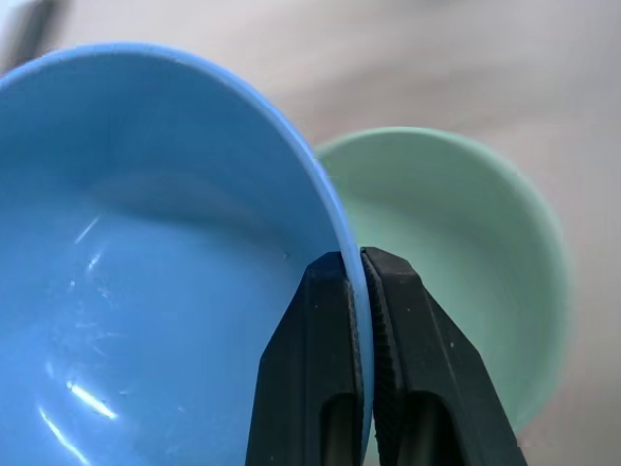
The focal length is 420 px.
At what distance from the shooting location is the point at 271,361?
0.063 m

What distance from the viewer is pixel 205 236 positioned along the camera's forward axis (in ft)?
0.426

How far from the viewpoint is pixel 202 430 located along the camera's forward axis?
12.5 cm

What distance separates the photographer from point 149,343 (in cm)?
13.3

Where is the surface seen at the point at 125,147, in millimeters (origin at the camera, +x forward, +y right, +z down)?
(124, -55, -25)

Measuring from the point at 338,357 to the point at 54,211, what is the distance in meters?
0.120

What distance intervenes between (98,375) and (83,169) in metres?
0.067

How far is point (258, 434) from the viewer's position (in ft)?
0.188

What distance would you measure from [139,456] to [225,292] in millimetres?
59

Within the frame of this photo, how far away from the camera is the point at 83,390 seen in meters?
0.137

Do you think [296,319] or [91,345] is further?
[91,345]

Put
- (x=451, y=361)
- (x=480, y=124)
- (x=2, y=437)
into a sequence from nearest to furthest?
(x=451, y=361)
(x=2, y=437)
(x=480, y=124)

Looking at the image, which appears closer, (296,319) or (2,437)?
(296,319)

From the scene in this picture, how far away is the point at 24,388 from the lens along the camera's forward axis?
13.7 centimetres

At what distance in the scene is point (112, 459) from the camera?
13.1 centimetres

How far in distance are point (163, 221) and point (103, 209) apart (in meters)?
0.024

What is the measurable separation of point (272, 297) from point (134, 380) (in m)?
0.056

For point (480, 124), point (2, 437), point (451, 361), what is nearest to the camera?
point (451, 361)

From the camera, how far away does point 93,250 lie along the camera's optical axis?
142 mm

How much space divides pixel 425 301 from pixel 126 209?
10.8 cm

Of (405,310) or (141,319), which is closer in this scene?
(405,310)

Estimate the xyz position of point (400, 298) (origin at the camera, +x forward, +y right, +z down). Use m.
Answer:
(0.071, 0.015, 0.011)

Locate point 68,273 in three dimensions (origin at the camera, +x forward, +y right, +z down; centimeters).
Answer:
(14.1, -8.2, 1.4)
